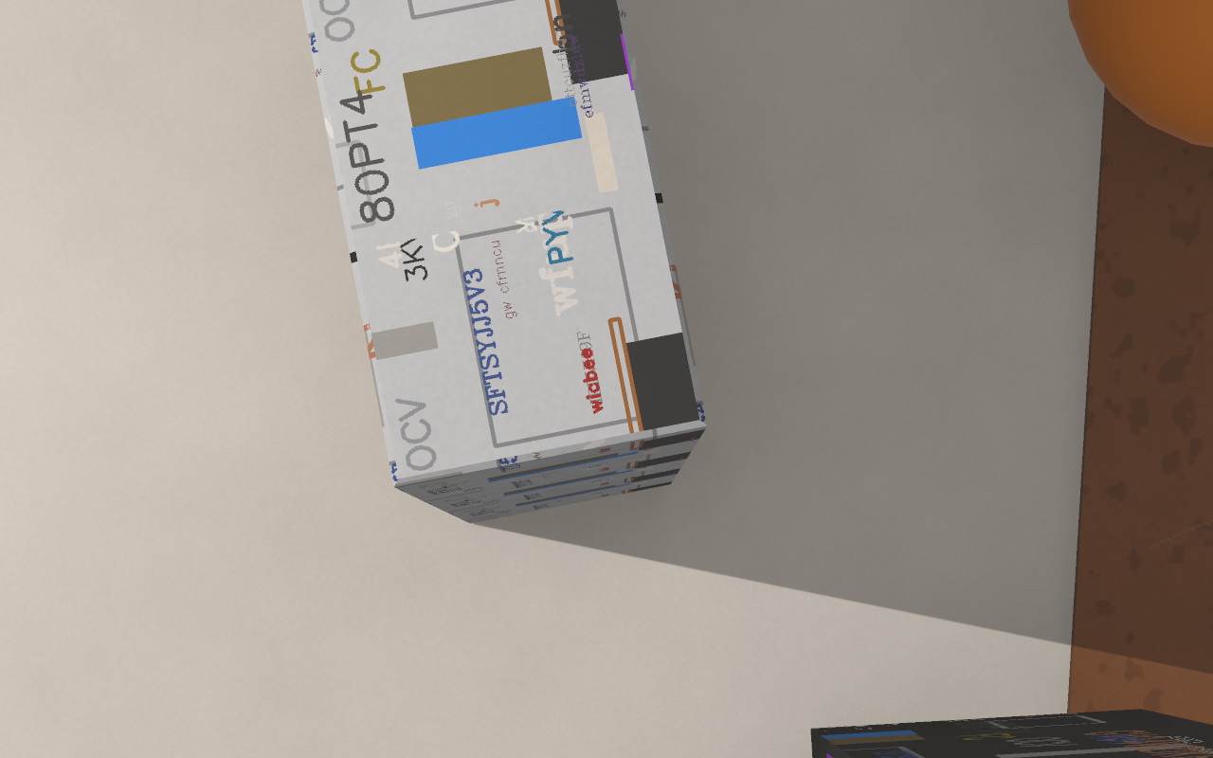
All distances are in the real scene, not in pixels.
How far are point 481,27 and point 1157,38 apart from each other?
165 millimetres

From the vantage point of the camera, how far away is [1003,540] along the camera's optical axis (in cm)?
47.5

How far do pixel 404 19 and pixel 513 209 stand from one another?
2.6 cm

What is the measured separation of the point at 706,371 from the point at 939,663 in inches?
2.63

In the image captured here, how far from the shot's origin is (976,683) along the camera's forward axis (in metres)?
0.473

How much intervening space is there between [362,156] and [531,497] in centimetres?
11.7

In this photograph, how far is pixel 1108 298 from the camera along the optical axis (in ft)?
1.561

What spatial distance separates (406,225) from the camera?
304 mm

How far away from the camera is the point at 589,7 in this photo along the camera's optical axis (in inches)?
12.07

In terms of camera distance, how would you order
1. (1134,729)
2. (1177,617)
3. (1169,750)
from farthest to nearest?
(1177,617) > (1134,729) > (1169,750)

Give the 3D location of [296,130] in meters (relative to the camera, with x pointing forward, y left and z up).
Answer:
(0.481, 0.056, 0.045)

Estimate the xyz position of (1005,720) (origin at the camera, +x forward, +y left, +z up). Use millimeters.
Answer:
(458, -69, -59)

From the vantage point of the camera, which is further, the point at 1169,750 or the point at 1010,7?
the point at 1010,7

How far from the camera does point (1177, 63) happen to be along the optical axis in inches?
17.07

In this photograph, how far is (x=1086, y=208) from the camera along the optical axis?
480 mm

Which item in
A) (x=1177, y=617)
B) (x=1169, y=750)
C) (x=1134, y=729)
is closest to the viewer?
(x=1169, y=750)

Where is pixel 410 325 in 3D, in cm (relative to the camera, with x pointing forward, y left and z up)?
(30.4, 2.2, 0.6)

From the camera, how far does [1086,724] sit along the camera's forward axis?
0.434m

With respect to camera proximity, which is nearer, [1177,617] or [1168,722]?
[1168,722]

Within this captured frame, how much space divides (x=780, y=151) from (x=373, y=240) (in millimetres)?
187

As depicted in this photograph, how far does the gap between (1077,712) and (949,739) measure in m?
0.060

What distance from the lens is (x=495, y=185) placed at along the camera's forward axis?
1.000 feet

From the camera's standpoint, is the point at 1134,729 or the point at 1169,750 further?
the point at 1134,729
